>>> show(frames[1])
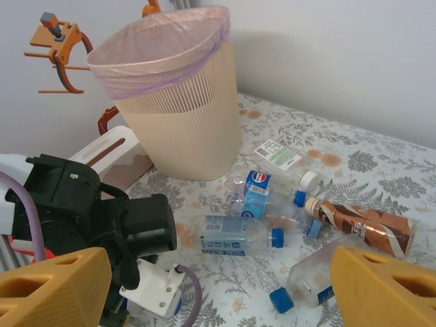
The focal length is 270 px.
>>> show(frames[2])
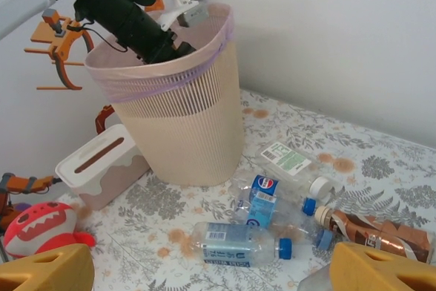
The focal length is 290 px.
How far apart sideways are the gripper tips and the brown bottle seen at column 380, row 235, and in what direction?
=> Right 243 millimeters
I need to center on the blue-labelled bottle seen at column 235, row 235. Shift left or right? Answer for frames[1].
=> Right
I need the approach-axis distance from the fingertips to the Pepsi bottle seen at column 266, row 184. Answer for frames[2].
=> About 376 millimeters
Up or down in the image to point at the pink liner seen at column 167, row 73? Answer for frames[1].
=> Up
